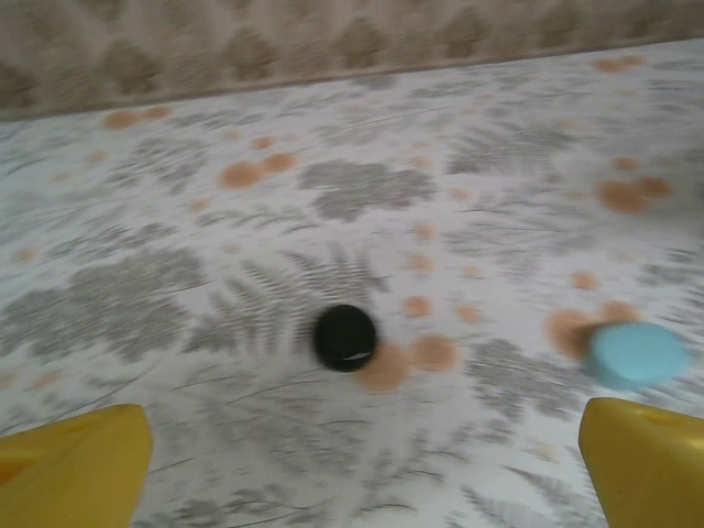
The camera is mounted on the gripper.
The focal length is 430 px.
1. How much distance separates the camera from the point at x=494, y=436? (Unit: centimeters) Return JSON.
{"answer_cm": 26.8}
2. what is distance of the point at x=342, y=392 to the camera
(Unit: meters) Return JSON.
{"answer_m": 0.286}
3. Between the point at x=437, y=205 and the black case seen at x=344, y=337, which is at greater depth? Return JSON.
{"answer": "point at x=437, y=205"}
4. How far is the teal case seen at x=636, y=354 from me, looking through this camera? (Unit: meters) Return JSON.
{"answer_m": 0.277}
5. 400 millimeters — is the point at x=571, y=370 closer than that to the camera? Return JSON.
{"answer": true}
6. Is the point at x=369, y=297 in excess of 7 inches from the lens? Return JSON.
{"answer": true}
